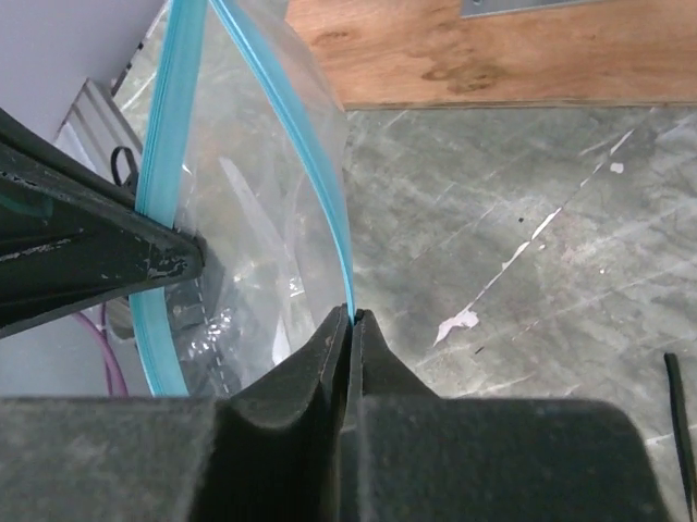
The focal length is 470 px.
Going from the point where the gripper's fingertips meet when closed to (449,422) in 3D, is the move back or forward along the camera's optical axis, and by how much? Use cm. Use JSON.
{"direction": "back", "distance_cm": 11.7}

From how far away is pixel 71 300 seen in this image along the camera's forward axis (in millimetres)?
157

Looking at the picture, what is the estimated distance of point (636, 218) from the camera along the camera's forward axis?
25.4 centimetres

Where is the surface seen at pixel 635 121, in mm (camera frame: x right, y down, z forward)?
(165, -80, 262)

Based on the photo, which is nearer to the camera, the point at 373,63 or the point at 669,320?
the point at 669,320

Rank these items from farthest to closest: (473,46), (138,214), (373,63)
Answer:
(373,63) > (473,46) > (138,214)

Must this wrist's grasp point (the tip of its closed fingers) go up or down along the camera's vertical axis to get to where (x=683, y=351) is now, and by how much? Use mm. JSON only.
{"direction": "down", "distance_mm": 29}

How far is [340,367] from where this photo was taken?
0.10m

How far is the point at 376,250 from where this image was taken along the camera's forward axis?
13.64 inches

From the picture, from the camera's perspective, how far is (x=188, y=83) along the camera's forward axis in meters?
0.15

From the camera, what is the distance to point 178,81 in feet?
0.49

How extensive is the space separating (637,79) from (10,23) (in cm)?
63.1

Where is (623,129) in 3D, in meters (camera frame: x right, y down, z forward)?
(0.159, -0.076, 0.265)

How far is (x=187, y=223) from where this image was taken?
0.17m

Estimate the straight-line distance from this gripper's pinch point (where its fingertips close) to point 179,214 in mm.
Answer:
71

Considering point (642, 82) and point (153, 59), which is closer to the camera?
point (642, 82)

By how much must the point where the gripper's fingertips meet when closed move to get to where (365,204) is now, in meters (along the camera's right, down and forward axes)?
(0.012, -0.060, 0.208)

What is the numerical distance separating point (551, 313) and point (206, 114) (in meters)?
0.22

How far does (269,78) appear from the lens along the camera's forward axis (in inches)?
5.24

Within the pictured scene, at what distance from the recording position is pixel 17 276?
149mm

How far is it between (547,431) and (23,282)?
165mm

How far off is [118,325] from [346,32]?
1.202 ft

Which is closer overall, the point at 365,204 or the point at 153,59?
the point at 365,204

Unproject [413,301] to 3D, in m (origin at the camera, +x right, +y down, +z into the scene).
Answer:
(0.045, 0.028, 0.324)

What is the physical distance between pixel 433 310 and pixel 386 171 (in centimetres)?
11.1

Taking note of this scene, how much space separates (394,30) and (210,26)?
23.6 centimetres

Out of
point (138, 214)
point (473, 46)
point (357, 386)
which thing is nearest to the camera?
point (357, 386)
